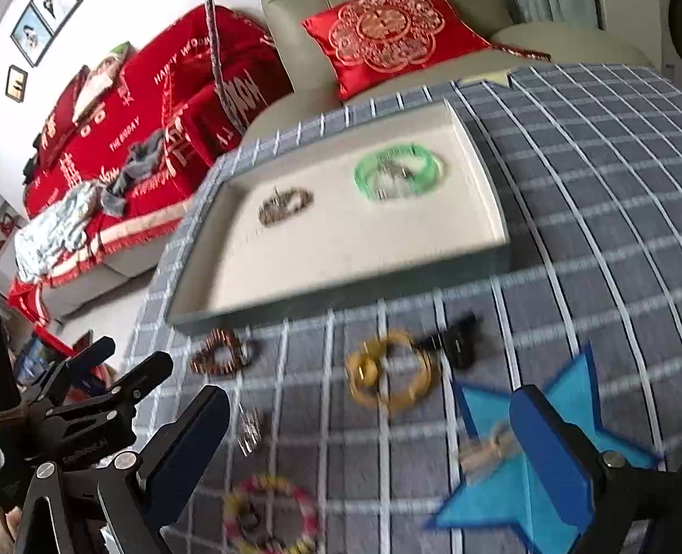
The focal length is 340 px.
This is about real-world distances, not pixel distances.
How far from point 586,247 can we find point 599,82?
29.7 centimetres

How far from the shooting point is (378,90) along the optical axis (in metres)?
0.701

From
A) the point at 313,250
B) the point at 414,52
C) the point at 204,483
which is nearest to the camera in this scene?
the point at 204,483

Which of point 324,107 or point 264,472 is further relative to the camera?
point 324,107

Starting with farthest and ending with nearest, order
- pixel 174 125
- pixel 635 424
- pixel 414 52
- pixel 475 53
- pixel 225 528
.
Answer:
pixel 174 125, pixel 414 52, pixel 475 53, pixel 225 528, pixel 635 424

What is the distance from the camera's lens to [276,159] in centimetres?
37.4

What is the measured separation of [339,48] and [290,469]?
930 millimetres

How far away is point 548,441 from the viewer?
70 mm

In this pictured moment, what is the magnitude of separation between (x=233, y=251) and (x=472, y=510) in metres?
0.316

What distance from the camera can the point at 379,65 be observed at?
2.315 ft

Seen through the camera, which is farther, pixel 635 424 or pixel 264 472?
pixel 264 472

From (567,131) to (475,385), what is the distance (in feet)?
0.868

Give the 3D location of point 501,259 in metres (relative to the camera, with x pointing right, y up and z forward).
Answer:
(0.097, 0.011, 0.186)

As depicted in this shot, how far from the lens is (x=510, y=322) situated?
181 millimetres

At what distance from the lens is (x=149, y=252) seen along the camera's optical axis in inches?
49.35

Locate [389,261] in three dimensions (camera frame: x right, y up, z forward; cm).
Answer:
(3.6, 1.1, 24.5)

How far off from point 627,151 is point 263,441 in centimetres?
39.0

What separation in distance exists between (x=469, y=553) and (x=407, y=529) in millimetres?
37

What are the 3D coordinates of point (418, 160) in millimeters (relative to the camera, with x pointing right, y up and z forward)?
(71, 109, 294)

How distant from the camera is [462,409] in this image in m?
0.165

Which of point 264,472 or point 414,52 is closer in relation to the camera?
point 264,472

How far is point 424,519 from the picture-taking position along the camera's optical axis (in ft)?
0.450

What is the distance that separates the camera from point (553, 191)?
0.220 metres
